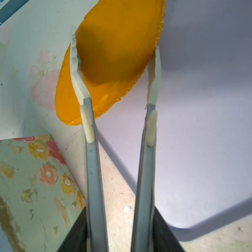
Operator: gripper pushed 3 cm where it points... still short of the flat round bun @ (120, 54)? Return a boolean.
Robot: True
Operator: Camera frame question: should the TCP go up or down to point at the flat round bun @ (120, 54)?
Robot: Up
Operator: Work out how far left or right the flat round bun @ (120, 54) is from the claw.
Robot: Right: 0.4 cm
